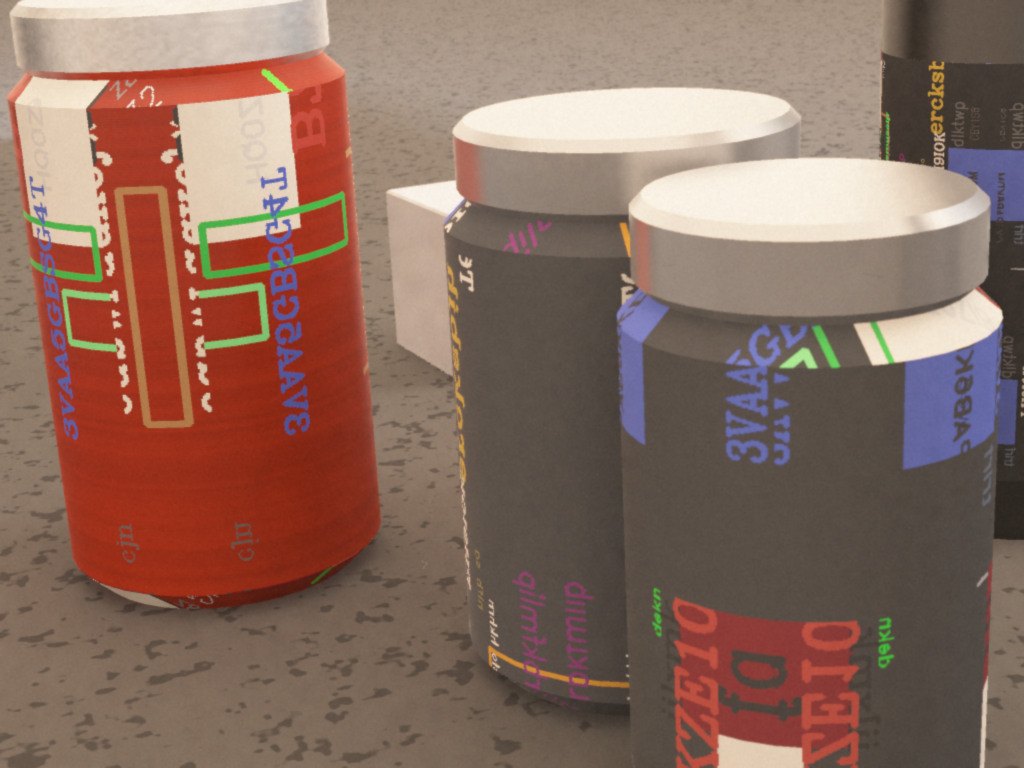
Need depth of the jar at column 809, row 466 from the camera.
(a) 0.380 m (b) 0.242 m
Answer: (b) 0.242 m
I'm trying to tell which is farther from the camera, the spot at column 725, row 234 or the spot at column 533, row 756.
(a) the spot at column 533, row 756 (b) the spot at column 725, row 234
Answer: (a) the spot at column 533, row 756
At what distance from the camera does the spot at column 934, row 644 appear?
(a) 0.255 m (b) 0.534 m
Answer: (a) 0.255 m
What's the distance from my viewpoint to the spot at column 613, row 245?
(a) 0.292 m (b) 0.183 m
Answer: (a) 0.292 m
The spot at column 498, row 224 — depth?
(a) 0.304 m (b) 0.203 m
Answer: (a) 0.304 m
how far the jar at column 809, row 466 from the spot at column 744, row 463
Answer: 0.010 m
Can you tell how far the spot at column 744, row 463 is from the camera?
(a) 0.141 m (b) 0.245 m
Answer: (b) 0.245 m
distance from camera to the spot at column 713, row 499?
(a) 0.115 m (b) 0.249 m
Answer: (b) 0.249 m
